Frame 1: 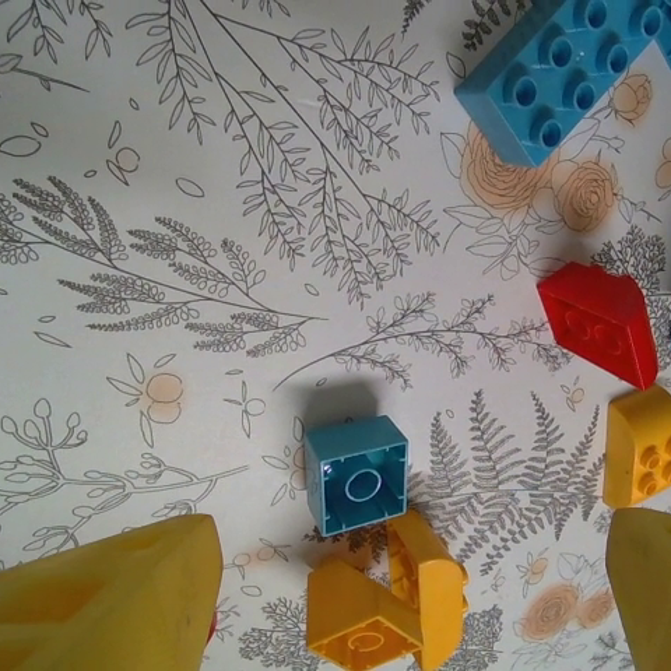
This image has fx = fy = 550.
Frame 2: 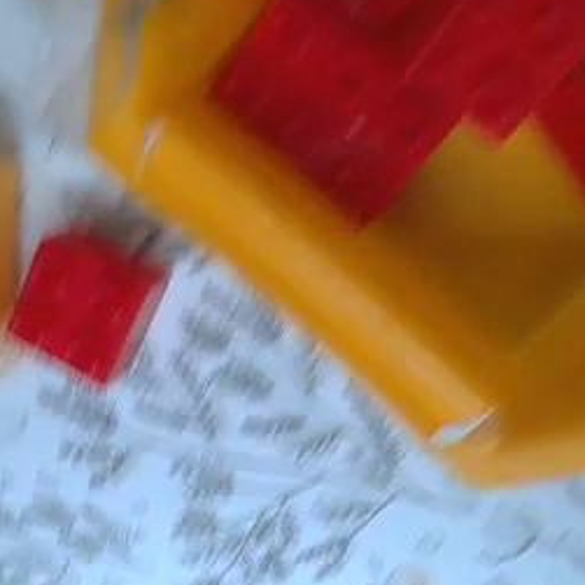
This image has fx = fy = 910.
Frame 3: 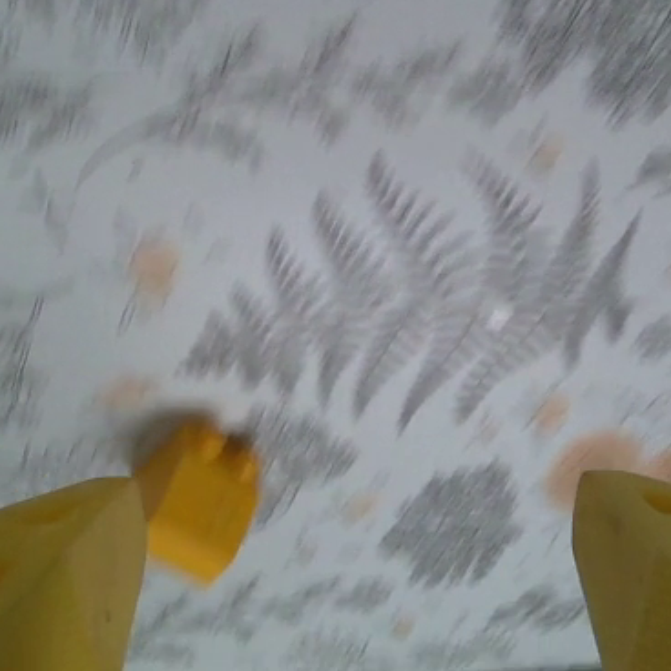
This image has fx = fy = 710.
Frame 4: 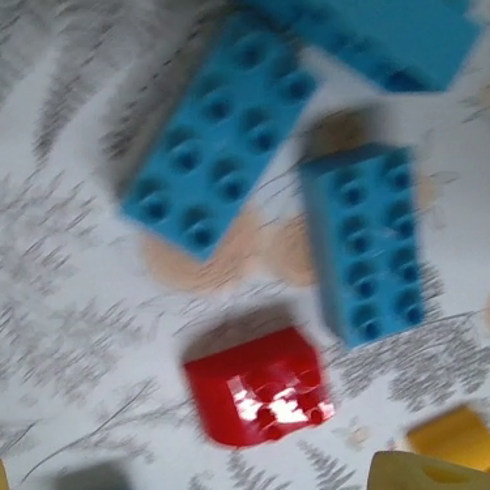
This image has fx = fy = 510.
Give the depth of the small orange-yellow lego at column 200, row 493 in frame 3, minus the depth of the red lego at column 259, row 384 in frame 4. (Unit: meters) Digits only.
0.043
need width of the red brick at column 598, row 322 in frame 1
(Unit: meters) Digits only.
0.050
